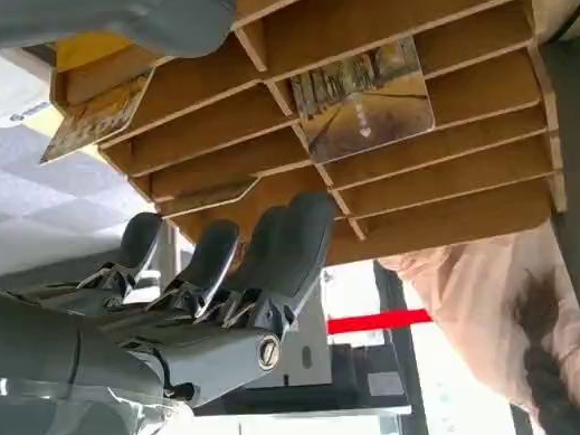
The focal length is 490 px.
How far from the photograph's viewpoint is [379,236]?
300 mm

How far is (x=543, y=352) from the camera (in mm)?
793

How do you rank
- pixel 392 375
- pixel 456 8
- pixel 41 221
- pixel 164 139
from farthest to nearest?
pixel 41 221, pixel 392 375, pixel 164 139, pixel 456 8

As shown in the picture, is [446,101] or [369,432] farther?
[369,432]

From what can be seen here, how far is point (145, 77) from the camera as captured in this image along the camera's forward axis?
0.671 feet

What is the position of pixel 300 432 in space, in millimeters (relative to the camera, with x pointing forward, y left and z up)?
(3511, -62, -1540)

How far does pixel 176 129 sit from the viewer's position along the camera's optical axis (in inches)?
10.03

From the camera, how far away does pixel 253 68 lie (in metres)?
0.210

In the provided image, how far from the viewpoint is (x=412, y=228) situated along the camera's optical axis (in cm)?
29.3

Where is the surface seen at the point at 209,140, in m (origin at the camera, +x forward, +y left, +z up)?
(0.244, 0.042, 0.039)

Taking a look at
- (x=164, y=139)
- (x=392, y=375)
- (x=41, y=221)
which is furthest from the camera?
(x=41, y=221)

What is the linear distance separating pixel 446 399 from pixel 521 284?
109.18 inches

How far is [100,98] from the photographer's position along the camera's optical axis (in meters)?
0.219

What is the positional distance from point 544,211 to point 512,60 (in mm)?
87

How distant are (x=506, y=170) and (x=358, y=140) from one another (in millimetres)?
87

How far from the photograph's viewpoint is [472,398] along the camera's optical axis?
3246 millimetres

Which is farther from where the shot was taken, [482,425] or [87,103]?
[482,425]

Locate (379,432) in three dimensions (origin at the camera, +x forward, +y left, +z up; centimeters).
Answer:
(339.8, -59.5, -146.2)

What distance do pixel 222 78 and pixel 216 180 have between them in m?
0.066

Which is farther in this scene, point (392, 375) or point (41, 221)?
point (41, 221)

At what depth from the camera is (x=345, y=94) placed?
215 mm

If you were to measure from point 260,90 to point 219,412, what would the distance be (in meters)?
1.012

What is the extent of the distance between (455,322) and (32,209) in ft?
8.181
